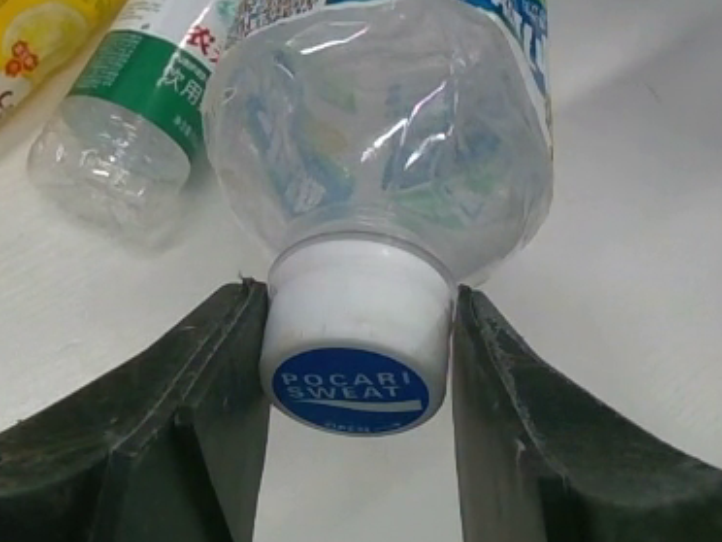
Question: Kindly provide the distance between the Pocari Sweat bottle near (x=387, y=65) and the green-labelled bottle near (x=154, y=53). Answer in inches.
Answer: I'd say 9 inches.

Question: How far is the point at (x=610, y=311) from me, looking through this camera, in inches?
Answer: Close to 17 inches.

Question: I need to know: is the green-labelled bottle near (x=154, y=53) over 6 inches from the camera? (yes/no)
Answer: Yes

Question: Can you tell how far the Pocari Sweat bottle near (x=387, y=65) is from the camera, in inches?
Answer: That's 6 inches.

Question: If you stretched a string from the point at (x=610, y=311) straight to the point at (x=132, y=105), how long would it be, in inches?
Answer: They're about 10 inches apart.

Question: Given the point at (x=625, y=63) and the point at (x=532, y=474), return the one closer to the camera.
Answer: The point at (x=532, y=474).

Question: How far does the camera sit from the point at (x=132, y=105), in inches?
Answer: That's 14 inches.

